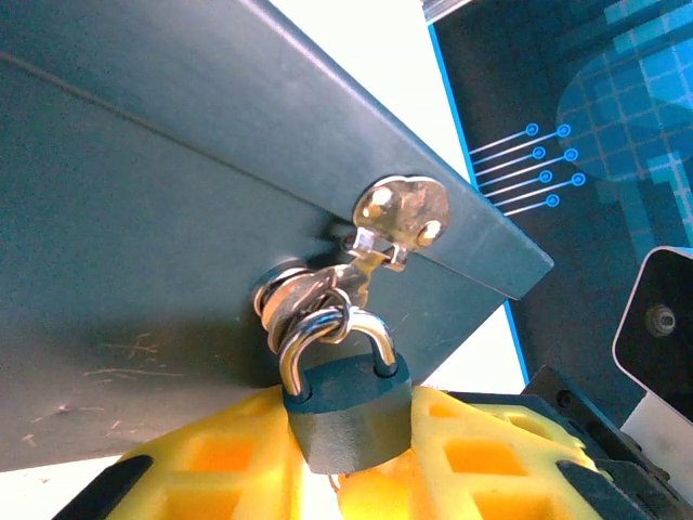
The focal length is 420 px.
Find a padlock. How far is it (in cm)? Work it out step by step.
Pixel: (347, 412)
Edges: (285, 406), (407, 371)
Size in the image = √((407 − 285)² + (406 − 371)²) = 127 px
True size ≈ 2.4 cm
Depth = focal length × true size / size in the image = 420 × 2.4 / 127 = 7.9 cm
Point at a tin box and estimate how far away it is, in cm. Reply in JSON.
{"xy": [162, 217], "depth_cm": 5.6}
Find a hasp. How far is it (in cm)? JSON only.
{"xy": [401, 211], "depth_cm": 6.9}
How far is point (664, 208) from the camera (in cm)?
53.6
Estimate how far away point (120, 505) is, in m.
0.053
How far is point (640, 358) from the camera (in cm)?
12.8
